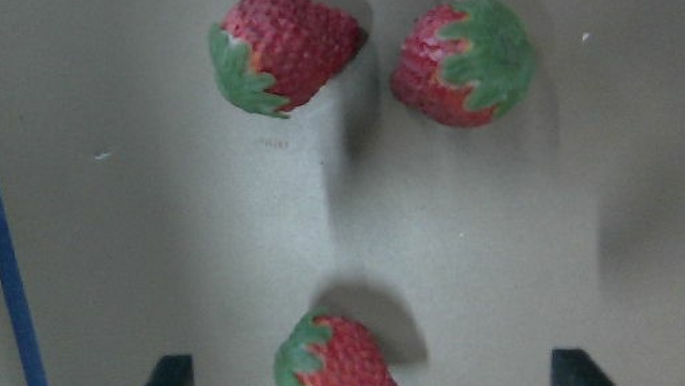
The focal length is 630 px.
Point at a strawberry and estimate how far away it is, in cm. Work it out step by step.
Pixel: (333, 378)
Edge pixels: (275, 369), (387, 369)
Size in the image = 387 - 275 = 112 px
Real size ≈ 3.3 cm
Distance from the camera = focal length × real size / size in the image = 630 × 3.3 / 112 = 18.6 cm
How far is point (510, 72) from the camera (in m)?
0.142
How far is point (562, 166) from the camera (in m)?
0.169
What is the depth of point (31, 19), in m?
0.199
